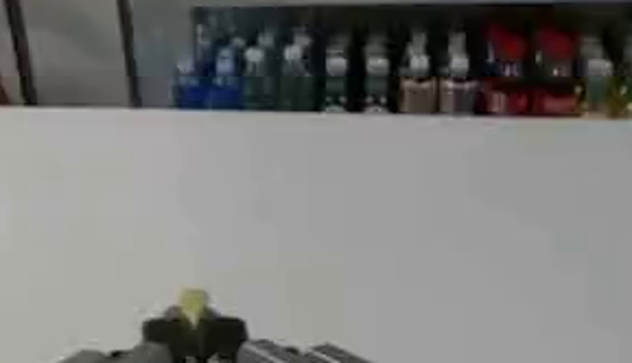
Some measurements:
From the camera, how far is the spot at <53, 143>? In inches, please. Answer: 23.2 in
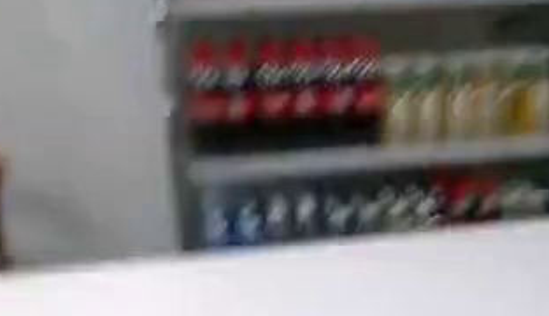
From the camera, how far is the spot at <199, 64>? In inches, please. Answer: 52.0 in
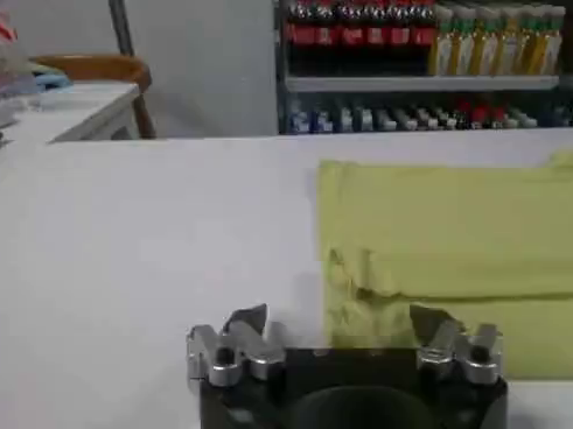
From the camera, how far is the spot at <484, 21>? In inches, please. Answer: 44.8 in
